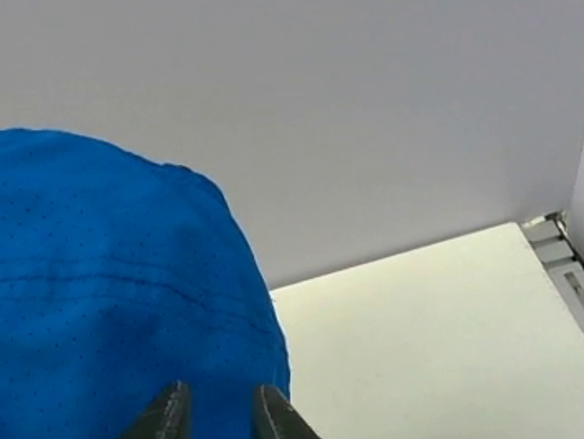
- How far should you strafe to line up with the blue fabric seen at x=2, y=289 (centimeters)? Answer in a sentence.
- Seen from the wrist camera, the blue fabric seen at x=2, y=289 is offset from the fingertips by 5 cm to the left.
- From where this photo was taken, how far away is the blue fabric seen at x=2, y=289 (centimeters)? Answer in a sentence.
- From where the picture was taken, the blue fabric seen at x=2, y=289 is about 15 cm away.
